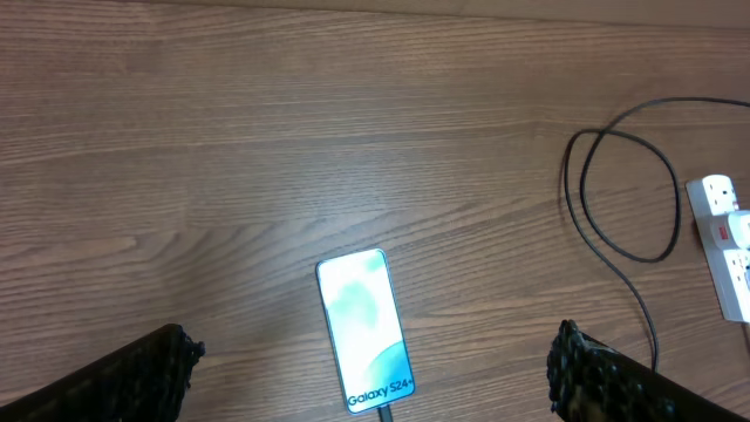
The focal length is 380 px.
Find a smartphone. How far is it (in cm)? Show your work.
Position in the image: (376, 376)
Opposite edges: (331, 338), (399, 323)
Apparent size = sqrt((399 - 331)^2 + (338 - 323)^2) = 70 px
Real size ≈ 7.3 cm
Depth = focal length * real size / apparent size = 380 * 7.3 / 70 = 39.6 cm
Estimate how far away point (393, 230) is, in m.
0.43
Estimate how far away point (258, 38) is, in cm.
43.4
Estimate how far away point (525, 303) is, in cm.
46.2
